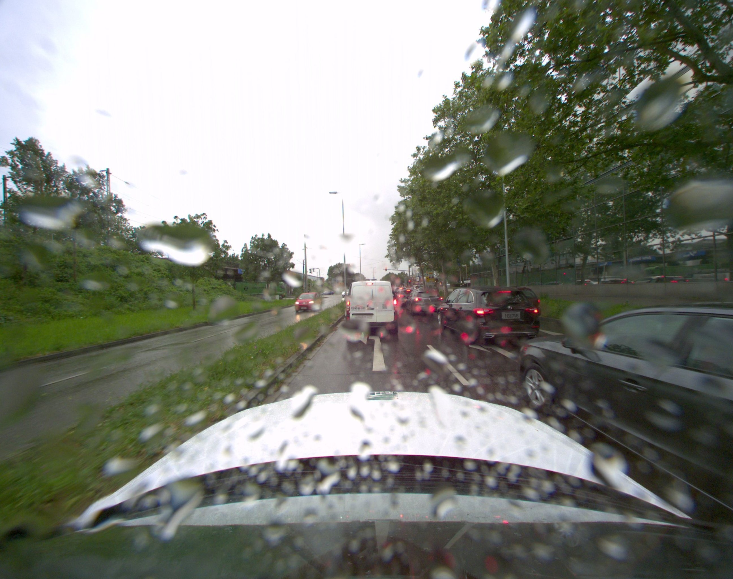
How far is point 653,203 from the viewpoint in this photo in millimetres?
22655

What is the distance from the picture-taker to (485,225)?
21.5m

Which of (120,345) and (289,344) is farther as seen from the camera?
(120,345)

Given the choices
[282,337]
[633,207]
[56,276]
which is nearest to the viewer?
[282,337]

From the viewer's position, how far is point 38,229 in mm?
16417

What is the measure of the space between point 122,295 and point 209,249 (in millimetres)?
6577

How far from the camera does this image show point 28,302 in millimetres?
14323

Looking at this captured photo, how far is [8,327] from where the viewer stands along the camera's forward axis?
11.6 meters

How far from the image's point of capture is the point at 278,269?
1350 inches

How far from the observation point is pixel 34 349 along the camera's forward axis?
828 cm

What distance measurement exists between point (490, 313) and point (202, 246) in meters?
20.5

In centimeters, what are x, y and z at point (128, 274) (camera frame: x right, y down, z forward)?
(-2115, -114, 2386)

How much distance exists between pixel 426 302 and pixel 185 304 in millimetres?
21275

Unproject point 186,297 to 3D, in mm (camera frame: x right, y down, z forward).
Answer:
(-17618, 942, 26091)

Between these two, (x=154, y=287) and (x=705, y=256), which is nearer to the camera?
(x=705, y=256)

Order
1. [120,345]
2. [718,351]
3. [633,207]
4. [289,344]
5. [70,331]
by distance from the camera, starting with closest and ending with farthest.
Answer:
[718,351]
[289,344]
[120,345]
[70,331]
[633,207]

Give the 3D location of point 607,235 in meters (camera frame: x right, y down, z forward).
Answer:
(23.77, -5.25, 27.64)

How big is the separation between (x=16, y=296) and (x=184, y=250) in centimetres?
800

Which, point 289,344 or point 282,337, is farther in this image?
point 282,337

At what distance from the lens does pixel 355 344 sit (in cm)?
869

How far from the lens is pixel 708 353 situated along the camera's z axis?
6.53 ft

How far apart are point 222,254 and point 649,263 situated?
1232 inches

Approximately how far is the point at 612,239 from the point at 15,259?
50.5 m
